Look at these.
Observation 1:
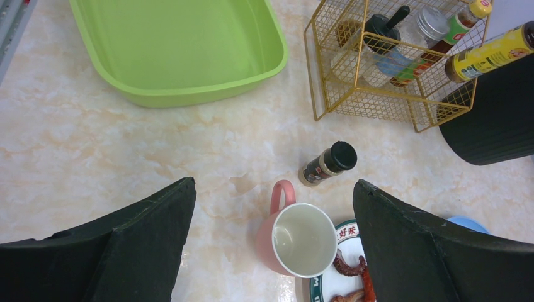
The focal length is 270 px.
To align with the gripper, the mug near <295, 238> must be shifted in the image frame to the left.
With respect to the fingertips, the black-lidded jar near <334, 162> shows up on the right side of the frame.
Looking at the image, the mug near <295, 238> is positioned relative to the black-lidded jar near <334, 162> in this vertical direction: down.
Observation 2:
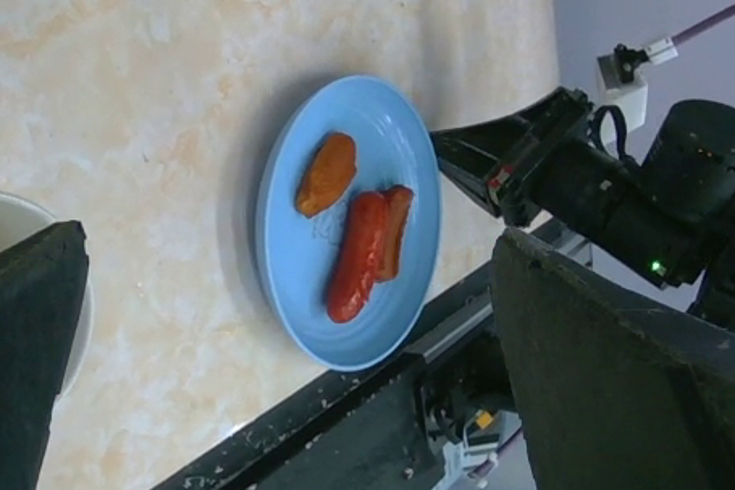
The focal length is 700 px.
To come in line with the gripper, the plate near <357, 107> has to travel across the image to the left.
